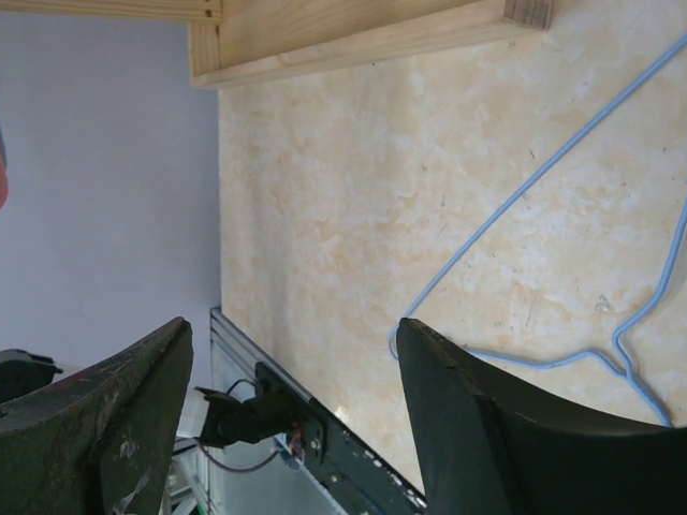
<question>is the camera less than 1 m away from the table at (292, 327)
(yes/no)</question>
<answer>Yes</answer>
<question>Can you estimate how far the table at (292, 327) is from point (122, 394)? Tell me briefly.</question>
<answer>Straight-line distance, point (122, 394) to the table at (292, 327): 0.594 m.</answer>
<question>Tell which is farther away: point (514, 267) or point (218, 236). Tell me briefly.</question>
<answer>Of the two, point (514, 267) and point (218, 236), the farther is point (218, 236).</answer>
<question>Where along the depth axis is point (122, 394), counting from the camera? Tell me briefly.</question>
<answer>From the lens, point (122, 394) is about 0.088 m away.</answer>
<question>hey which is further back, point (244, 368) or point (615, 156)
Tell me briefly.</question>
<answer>Of the two, point (244, 368) and point (615, 156), the farther is point (244, 368).</answer>
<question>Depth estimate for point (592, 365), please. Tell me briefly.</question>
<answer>Seen from the camera, point (592, 365) lies at a depth of 0.339 m.</answer>
